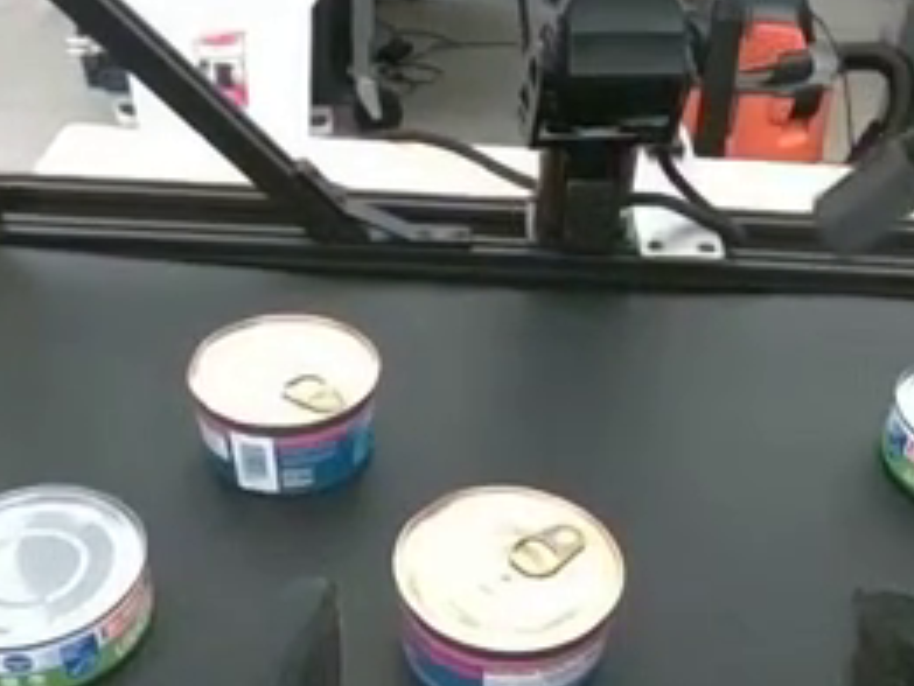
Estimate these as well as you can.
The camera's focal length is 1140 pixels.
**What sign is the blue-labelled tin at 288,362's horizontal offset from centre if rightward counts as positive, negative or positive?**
negative

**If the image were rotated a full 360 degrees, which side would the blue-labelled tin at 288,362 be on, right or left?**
left

